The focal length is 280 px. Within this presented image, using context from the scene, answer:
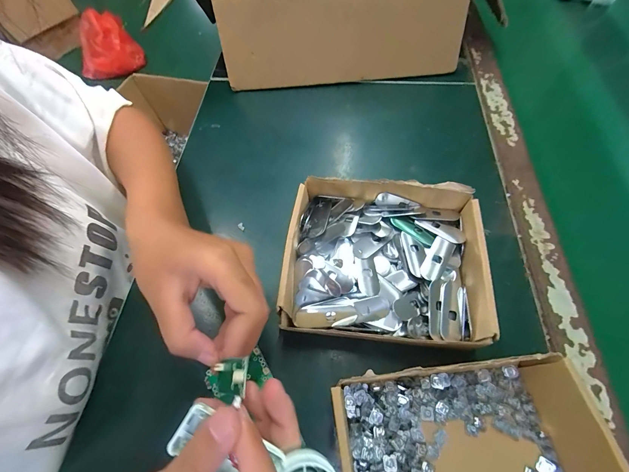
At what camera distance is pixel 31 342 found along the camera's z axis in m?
0.19

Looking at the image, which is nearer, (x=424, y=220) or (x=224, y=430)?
(x=224, y=430)

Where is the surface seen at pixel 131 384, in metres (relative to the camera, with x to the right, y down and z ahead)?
(-0.184, 0.150, 0.286)

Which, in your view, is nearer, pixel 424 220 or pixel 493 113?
pixel 424 220

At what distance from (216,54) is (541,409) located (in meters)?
2.09

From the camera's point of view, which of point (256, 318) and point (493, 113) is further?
point (493, 113)

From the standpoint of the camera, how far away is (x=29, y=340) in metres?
0.19

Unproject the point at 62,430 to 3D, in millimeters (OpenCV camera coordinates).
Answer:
(-186, 143, 209)

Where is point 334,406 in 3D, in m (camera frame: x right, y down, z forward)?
(0.014, 0.115, 0.192)

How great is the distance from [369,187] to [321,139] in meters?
0.14

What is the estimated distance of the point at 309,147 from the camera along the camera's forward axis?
0.37 metres

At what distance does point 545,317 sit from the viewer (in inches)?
10.24

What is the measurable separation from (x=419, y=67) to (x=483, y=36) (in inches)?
6.83

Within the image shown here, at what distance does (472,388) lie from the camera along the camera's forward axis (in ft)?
0.76

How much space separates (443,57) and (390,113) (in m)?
0.11

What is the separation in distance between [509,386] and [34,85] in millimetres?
468

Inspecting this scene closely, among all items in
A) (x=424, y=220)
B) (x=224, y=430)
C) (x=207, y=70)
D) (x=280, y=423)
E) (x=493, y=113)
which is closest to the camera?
(x=224, y=430)

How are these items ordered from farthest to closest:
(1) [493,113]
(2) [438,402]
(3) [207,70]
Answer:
(3) [207,70] > (1) [493,113] > (2) [438,402]

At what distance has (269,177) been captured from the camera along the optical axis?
342 mm

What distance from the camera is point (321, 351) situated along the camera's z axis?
0.26 meters

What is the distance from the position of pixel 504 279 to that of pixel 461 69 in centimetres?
33.2

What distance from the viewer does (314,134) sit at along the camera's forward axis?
379 mm

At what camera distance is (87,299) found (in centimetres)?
24.0
